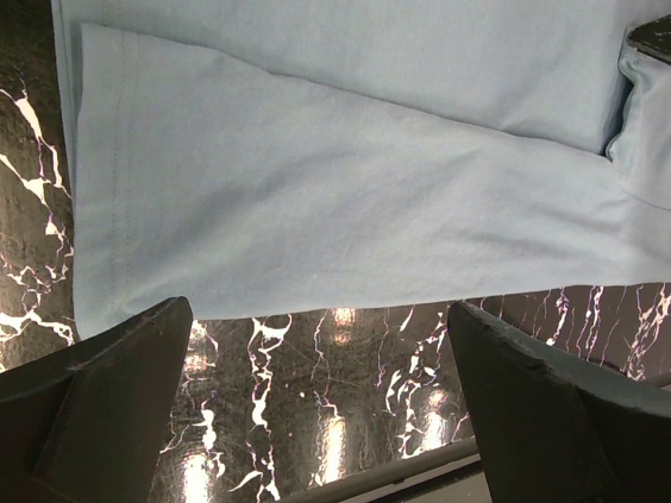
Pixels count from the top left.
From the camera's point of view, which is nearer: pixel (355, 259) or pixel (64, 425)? pixel (64, 425)
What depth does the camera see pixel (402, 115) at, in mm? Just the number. 289
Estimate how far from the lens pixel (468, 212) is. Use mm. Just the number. 334
